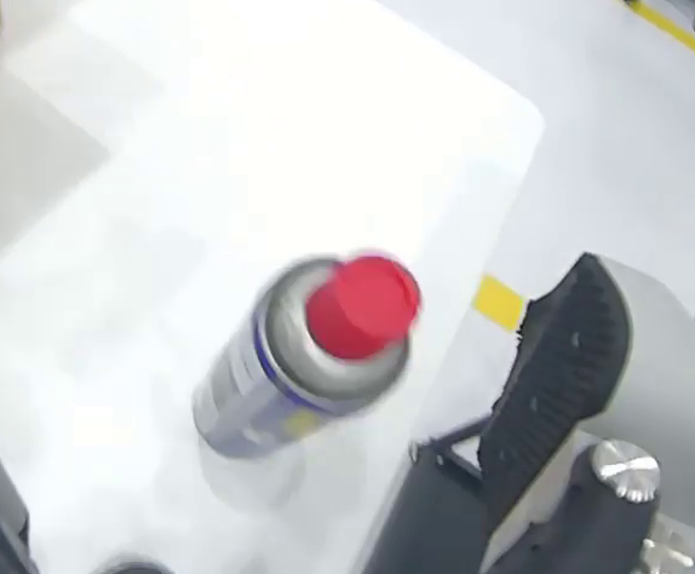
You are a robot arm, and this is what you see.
Can you see the red cap? (Y/N)
Y
Compute the depth of the surface at 126,437 in camera coordinates. (Unit: m)
about 0.330 m
